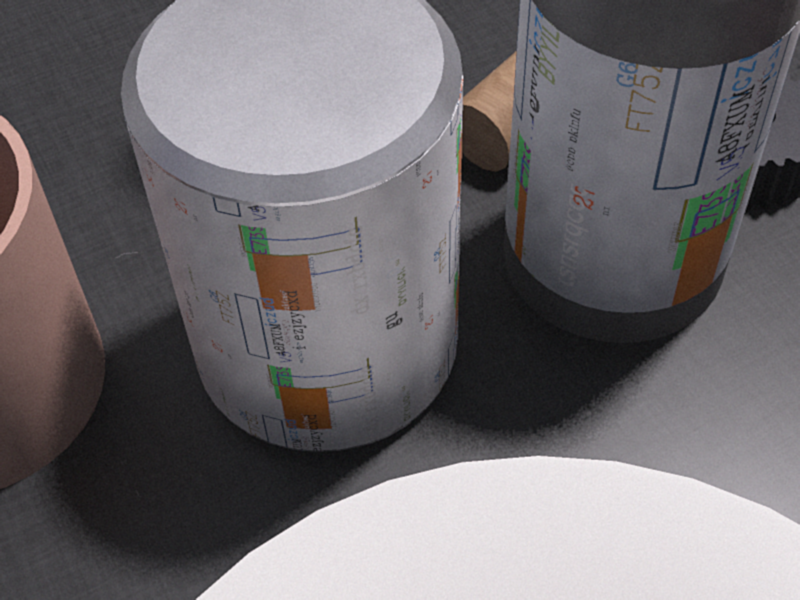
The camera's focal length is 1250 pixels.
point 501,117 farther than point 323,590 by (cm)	7.8
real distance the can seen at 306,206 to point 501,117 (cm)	13.9
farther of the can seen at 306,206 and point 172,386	point 172,386
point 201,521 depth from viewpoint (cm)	32.5
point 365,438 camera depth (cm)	32.9
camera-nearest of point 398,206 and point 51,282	point 398,206
